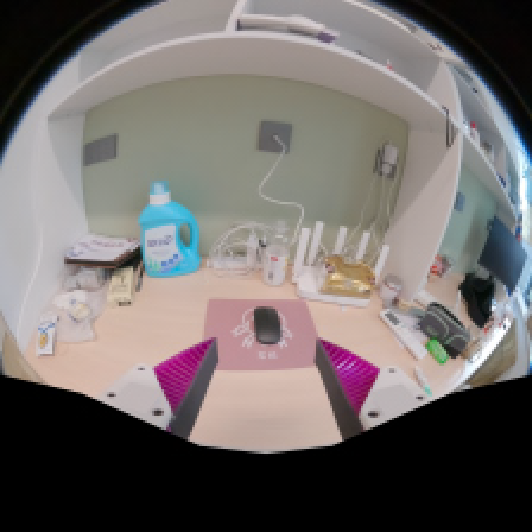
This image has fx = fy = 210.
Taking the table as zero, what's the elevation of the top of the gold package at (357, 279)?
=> 11 centimetres
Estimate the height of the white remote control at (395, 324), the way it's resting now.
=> 2 centimetres
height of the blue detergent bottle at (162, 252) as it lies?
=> 26 centimetres
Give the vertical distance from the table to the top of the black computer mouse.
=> 2 centimetres
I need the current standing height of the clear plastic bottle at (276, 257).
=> 18 centimetres
